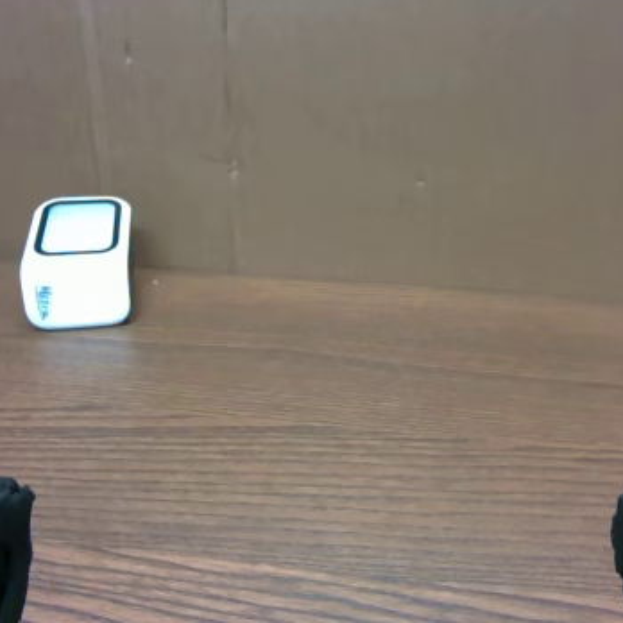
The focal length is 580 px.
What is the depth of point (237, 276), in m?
0.65
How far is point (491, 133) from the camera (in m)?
0.56
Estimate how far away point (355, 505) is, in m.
0.34
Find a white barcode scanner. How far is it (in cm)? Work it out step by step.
Position in the image: (77, 249)
Opposite edges: (22, 263), (129, 263)
Span in pixels = 129 - 22 = 107 px
Real span: about 9.0 cm
Distance from the camera = focal length * real span / span in pixels = 580 * 9.0 / 107 = 48.8 cm
